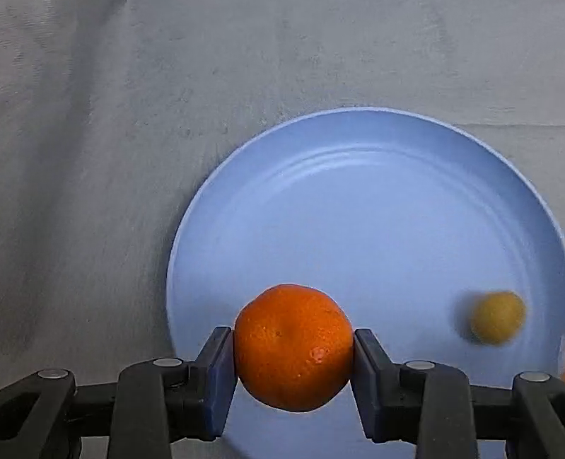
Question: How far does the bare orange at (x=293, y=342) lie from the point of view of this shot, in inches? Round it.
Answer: 5 inches

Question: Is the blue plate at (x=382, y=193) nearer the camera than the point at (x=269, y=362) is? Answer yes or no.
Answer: no

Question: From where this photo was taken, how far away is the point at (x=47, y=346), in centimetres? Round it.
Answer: 22 centimetres

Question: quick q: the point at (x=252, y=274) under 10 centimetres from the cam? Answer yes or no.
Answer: no

